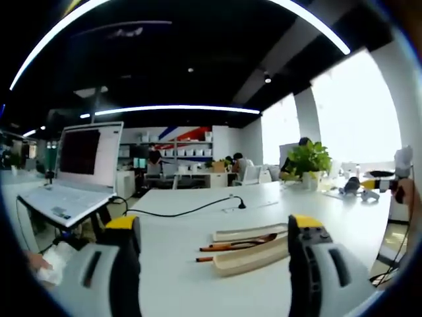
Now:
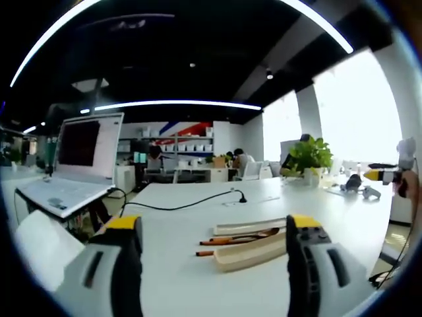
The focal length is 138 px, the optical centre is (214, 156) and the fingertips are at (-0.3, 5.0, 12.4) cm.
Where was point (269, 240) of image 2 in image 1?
[267, 245]
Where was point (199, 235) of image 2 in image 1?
[199, 241]
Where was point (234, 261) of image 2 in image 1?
[233, 267]
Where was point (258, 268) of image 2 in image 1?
[256, 273]
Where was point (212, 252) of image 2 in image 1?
[212, 258]
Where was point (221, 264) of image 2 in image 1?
[220, 269]
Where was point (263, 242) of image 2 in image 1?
[261, 247]
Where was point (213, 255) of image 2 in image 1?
[213, 261]
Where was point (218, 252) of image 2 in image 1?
[217, 258]
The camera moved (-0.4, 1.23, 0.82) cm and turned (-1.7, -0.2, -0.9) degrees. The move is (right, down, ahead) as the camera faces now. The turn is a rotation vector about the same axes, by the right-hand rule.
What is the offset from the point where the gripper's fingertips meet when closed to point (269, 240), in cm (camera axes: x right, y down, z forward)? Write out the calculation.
Match in image 1: (267, 245)
Lens distortion: too large to triangulate
Estimated depth ≈ 26.0 cm
Right of the camera ≈ 12.7 cm
Down from the camera ≈ 19.3 cm
From the fingertips = (right, down, depth) − fingertips = (12.7, 19.3, 26.0) − (-0.3, 5.0, 12.4) = (13.0, 14.3, 13.6) cm
Between the fingers? no
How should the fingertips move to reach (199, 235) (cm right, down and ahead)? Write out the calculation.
Match in image 1: (199, 241)
Lens distortion: too large to triangulate
Estimated depth ≈ 32.4 cm
Right of the camera ≈ -4.1 cm
Down from the camera ≈ 20.9 cm
From the fingertips = (right, down, depth) − fingertips = (-4.1, 20.9, 32.4) − (-0.3, 5.0, 12.4) = (-3.8, 15.9, 20.0) cm
Between the fingers? no
